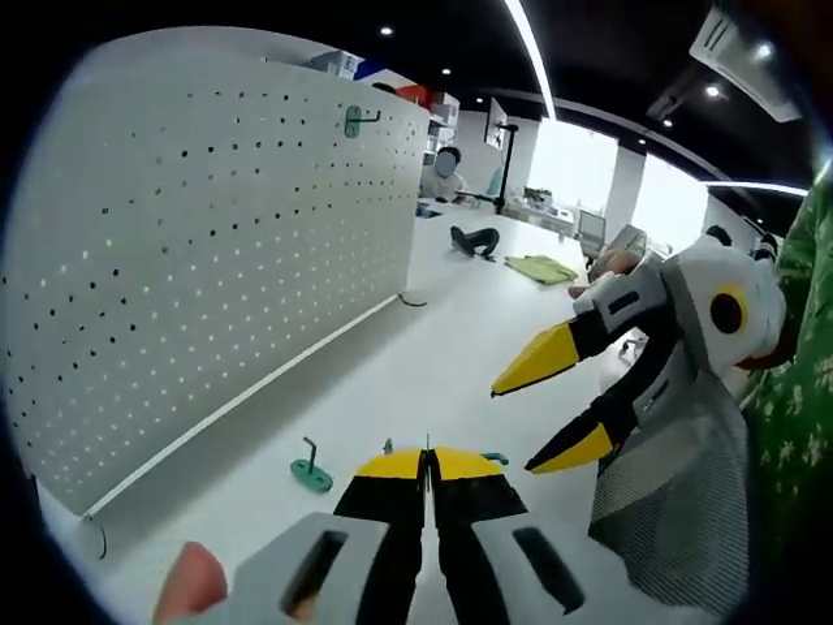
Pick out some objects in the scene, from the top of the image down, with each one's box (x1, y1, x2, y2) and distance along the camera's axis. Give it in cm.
1. green pegboard hook: [344, 105, 381, 138]; 26.8 cm
2. green potted plant: [523, 186, 552, 211]; 336.7 cm
3. office chair: [575, 210, 607, 267]; 322.6 cm
4. black curved object: [450, 227, 500, 259]; 89.2 cm
5. green cloth: [505, 255, 578, 285]; 85.3 cm
6. green pegboard hook: [290, 436, 333, 493]; 21.8 cm

